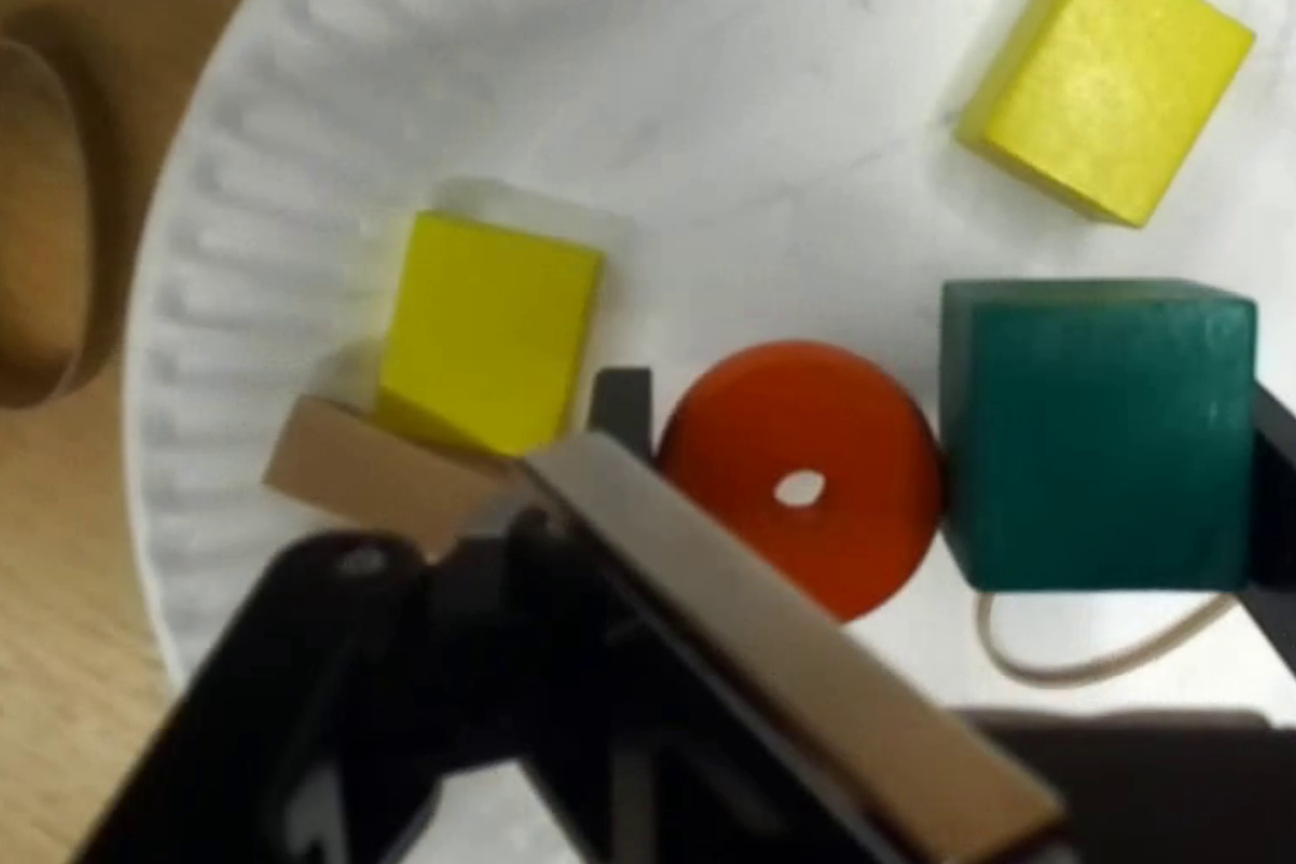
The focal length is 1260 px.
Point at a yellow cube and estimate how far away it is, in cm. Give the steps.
Location: (1120, 59)
Edge pixels: (1011, 29), (1196, 138)
Size in the image = sqrt((1196 - 1011)**2 + (138 - 29)**2) = 215 px
Real size ~ 3.0 cm
Depth = focal length * real size / size in the image = 1260 * 3.0 / 215 = 17.6 cm
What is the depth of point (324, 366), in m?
0.183
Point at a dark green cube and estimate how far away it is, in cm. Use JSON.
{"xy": [1096, 367], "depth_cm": 13.8}
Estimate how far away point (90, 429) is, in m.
0.193
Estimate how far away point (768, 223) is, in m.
0.192
